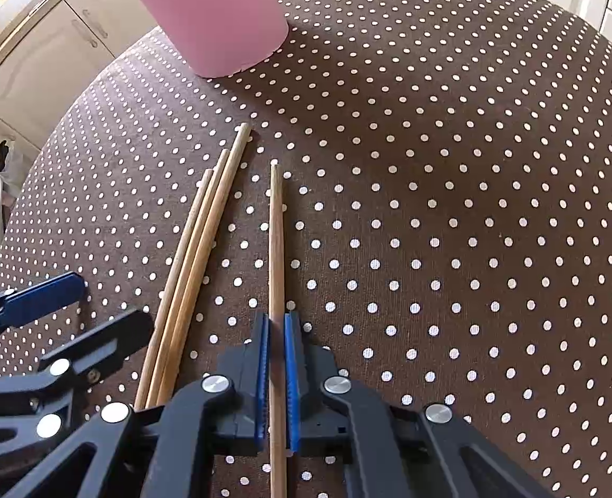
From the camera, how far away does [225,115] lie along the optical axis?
0.176m

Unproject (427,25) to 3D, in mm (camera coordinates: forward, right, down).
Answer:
(166, 84, -145)

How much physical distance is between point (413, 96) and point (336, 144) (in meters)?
0.051

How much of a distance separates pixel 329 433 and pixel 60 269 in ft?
0.666

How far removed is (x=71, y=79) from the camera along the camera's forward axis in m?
0.749

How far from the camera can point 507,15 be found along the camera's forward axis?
155 millimetres

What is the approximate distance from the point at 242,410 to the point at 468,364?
83 mm

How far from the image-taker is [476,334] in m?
0.108

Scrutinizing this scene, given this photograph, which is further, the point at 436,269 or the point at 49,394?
the point at 436,269

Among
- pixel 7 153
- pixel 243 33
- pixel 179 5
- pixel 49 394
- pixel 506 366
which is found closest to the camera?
pixel 49 394

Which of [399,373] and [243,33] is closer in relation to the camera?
[399,373]

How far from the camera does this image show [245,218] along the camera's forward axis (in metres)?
0.148

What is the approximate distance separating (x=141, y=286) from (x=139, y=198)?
56mm

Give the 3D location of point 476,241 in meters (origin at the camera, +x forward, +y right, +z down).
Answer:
(0.119, 0.069, -0.003)

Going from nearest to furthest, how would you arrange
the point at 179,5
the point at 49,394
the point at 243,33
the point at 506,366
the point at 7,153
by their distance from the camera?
the point at 49,394, the point at 506,366, the point at 179,5, the point at 243,33, the point at 7,153

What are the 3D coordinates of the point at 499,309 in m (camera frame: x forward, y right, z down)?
(0.108, 0.075, 0.024)

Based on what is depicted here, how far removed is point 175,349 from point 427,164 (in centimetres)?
13.8

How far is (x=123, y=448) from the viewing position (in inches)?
2.01

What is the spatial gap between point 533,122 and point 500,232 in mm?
69

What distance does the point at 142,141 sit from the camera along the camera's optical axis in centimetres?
19.1

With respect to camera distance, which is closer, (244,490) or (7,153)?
(244,490)

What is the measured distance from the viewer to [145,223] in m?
0.164

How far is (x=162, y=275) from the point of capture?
150mm
